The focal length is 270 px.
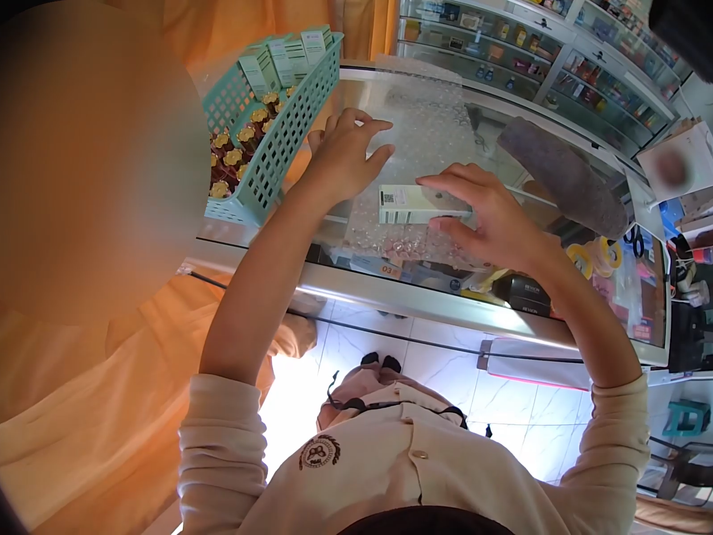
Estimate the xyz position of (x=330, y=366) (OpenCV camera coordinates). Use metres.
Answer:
(-0.122, 0.454, 1.208)

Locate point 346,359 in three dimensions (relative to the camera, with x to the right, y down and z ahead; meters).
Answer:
(-0.048, 0.421, 1.215)

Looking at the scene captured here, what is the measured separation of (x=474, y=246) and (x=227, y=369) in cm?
26.4

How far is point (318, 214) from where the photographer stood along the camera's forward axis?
252 millimetres

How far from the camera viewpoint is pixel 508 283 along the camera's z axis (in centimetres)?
41.1

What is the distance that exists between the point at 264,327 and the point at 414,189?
0.198 meters

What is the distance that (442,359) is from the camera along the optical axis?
121.4 centimetres

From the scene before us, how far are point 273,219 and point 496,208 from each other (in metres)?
0.202

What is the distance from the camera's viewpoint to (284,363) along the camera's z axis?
3.615ft

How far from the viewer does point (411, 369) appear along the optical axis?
3.949 ft

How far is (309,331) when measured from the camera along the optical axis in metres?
1.194

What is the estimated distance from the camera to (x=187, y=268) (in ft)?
1.022

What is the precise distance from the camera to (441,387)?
116.8 centimetres

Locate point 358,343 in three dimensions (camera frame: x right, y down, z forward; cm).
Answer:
(0.7, 35.2, 124.6)

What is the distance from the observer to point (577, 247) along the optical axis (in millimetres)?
435

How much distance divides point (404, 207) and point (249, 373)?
226 millimetres
